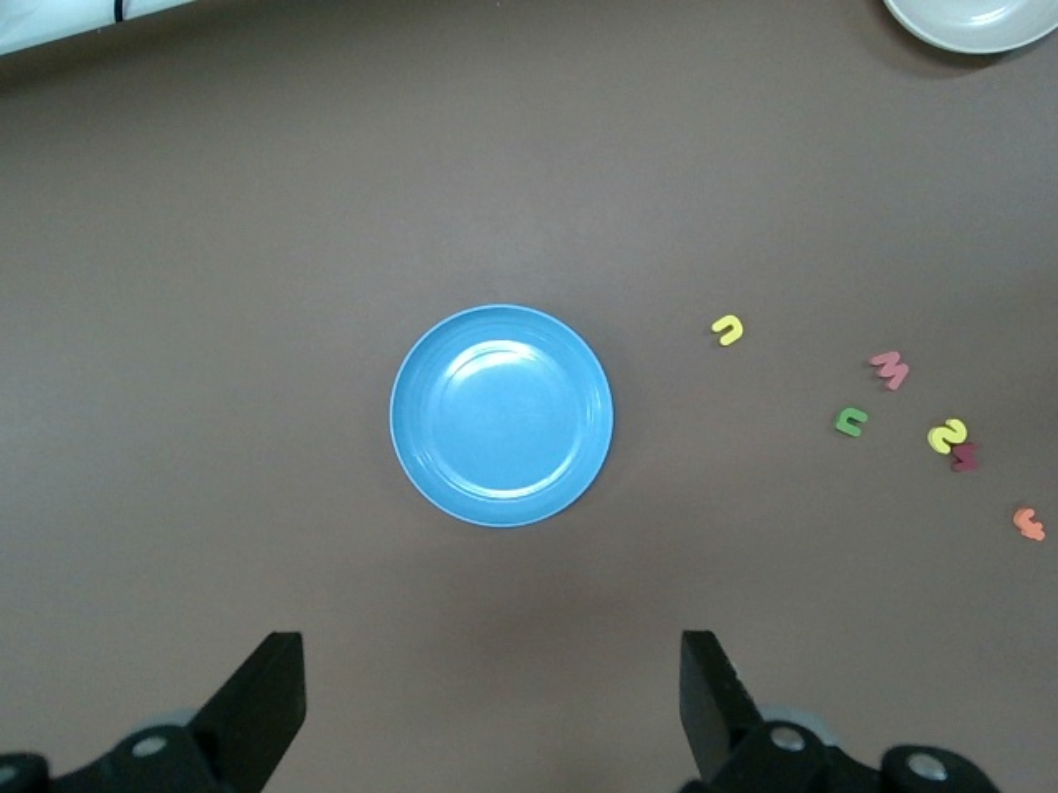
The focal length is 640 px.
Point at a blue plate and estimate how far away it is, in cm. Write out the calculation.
Position in the image: (503, 417)
Edges: (421, 336), (580, 495)
Apparent size = √((580 − 421)² + (495 − 336)²) = 225 px
Actual size ≈ 19.9 cm
Depth = focal length × actual size ÷ apparent size = 640 × 19.9 ÷ 225 = 56.6 cm
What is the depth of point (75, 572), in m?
0.605
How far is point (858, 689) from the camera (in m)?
0.601
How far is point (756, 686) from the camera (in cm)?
60.2
